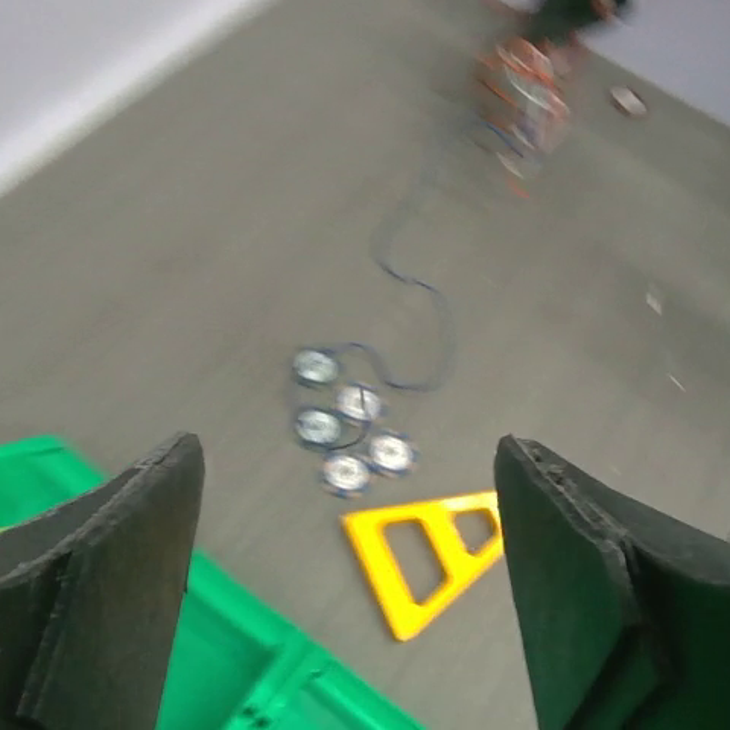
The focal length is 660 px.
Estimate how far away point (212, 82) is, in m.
0.70
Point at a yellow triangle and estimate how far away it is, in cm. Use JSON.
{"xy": [409, 615], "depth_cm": 46.9}
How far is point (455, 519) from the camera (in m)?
0.51
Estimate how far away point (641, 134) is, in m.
0.74
